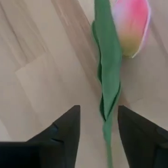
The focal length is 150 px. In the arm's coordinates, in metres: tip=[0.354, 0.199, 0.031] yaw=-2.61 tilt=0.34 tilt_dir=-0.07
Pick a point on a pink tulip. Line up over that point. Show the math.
Pink tulip: at (132, 23)
Spot straight below the gripper: (104, 104)
Offset right in the image ≈ 0.018 m
Offset up in the image ≈ 0.061 m
Image right, in the arm's axes = (cos(yaw), sin(yaw)) = (cos(-2.61), sin(-2.61)) = (-0.862, -0.507)
Image up, in the arm's axes = (-sin(yaw), cos(yaw)) = (0.507, -0.862)
Move = offset right × image right + offset up × image up = 0.018 × (-0.862, -0.507) + 0.061 × (0.507, -0.862) = (0.015, -0.062) m
Goal = tip + move = (0.354, 0.199) + (0.015, -0.062) = (0.369, 0.137) m
Distance to move = √(0.015² + (-0.062)²) = 0.064 m
Lined up before moving (within 0.02 m)? 0.064 ≥ 0.02, so no
